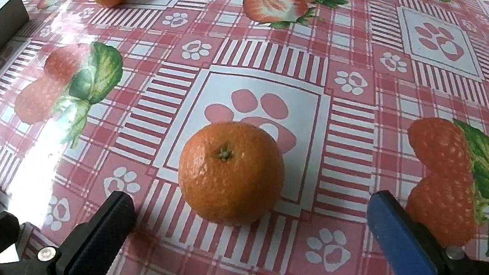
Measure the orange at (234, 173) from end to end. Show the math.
True size ≈ 3.8 cm
Endpoints: (178, 171), (283, 175)
Apparent size = √((283 - 178)² + (175 - 171)²) = 105 px
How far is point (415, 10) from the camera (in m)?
0.202
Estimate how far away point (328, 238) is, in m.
0.102
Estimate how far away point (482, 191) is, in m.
0.108
